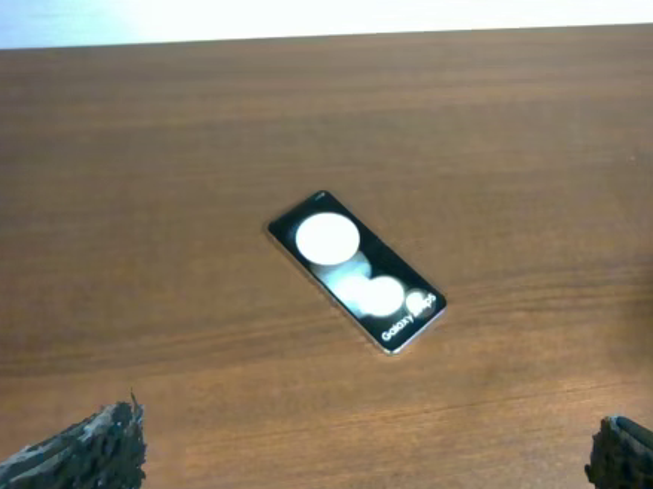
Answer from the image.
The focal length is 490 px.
how much further does the gripper need to advance to be level with the phone
Give it in cm. Roughly 28.4 cm ahead of the tips.
how far is the phone off the gripper centerline, left or right (cm)? Roughly 0.6 cm right.
